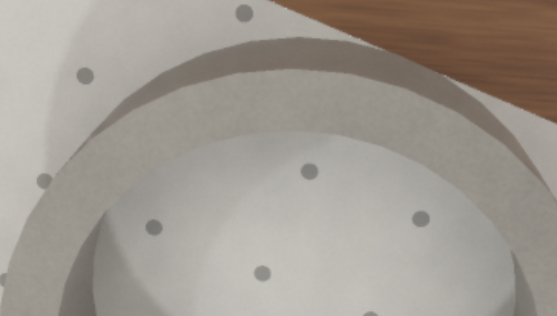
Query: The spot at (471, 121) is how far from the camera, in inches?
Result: 5.6 in
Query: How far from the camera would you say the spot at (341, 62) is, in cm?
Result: 14.8 cm
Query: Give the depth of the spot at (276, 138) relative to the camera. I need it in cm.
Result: 17.0 cm
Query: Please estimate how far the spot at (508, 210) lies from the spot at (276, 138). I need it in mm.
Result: 43 mm
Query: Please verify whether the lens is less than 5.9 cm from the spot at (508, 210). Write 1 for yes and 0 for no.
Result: 0
